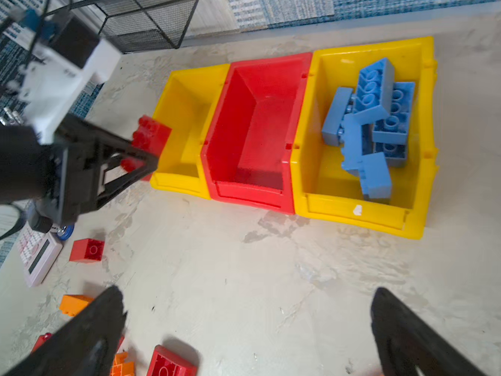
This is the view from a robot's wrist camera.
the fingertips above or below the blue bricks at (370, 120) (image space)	Below
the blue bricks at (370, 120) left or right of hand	Right
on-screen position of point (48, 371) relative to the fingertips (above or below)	Below
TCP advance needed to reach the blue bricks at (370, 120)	7.8 inches
